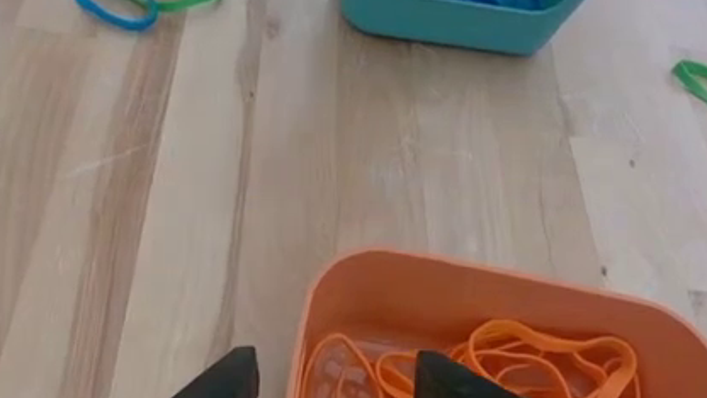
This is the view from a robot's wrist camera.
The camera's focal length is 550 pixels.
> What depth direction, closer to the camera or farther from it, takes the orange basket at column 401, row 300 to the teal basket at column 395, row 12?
farther
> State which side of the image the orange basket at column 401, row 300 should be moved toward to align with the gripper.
left
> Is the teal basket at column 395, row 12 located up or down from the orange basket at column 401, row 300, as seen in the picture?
up
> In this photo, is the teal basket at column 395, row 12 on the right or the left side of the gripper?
right
